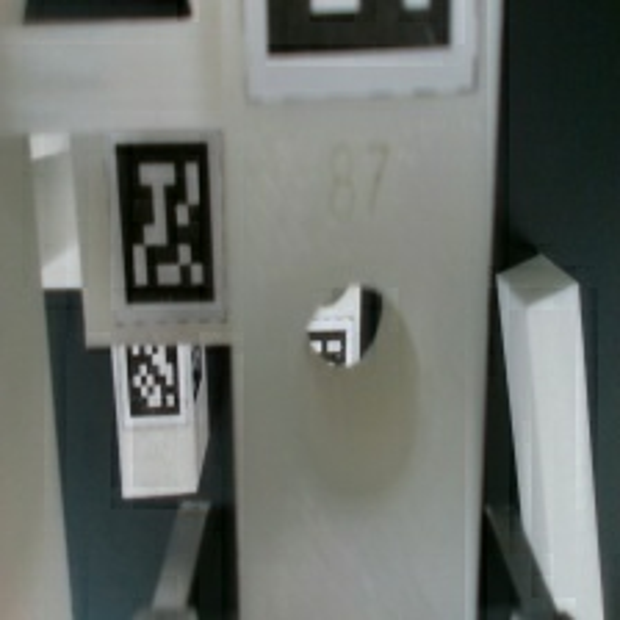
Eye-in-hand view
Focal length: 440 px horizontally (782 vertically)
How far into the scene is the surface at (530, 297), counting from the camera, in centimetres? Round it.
17 centimeters.
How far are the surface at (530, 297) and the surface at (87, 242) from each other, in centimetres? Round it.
15 centimeters.
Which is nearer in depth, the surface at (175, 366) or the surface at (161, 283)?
The surface at (161, 283).
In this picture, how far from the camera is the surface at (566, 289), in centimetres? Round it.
17 centimeters.
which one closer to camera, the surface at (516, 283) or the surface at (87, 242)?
The surface at (87, 242).
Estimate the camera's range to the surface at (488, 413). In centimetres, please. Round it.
21 centimeters.
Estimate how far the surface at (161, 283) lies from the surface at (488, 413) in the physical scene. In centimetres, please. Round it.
16 centimeters.
